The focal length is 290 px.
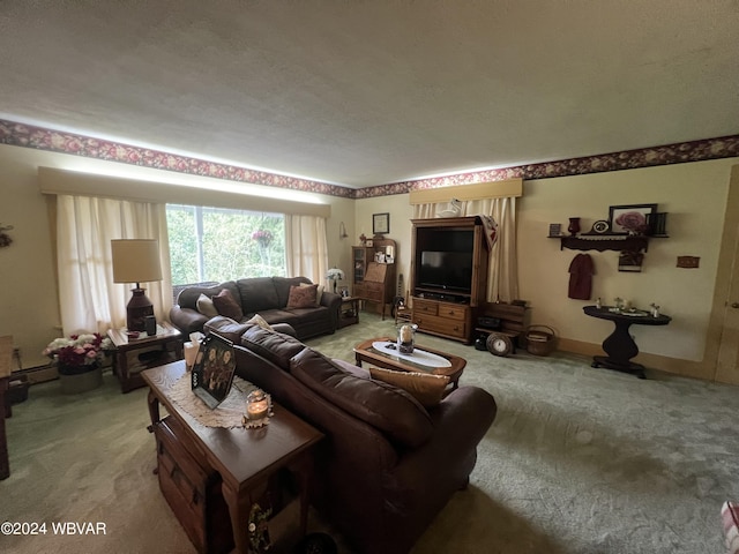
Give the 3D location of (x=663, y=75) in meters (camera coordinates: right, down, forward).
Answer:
(1.82, -1.25, 1.80)

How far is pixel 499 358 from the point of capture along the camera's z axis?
3.63m

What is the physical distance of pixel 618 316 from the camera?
3148mm

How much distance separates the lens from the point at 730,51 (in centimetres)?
157

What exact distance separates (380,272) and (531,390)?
10.3 feet

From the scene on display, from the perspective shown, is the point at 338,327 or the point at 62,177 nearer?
the point at 62,177

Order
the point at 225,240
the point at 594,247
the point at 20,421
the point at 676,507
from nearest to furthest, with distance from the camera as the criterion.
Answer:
the point at 676,507 → the point at 20,421 → the point at 594,247 → the point at 225,240

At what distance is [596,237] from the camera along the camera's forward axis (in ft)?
11.7

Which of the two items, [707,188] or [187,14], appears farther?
[707,188]

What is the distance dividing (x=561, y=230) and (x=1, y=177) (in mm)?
5987

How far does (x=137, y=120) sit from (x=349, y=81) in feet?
6.67

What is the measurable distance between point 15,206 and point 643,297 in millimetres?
6633

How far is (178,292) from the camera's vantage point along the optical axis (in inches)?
155

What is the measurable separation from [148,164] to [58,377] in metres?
2.46

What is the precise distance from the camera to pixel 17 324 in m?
2.82

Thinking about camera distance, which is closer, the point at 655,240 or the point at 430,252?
the point at 655,240

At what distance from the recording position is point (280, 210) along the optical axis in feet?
15.2

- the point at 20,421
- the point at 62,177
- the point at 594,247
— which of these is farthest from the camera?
the point at 594,247

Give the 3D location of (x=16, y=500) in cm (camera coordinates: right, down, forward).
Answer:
(-193, 122, 159)

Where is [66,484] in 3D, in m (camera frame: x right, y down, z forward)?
(-1.77, 1.21, 1.70)

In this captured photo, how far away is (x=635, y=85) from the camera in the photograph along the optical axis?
1921 mm

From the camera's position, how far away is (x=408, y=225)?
5.25 m

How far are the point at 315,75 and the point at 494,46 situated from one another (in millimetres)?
1057
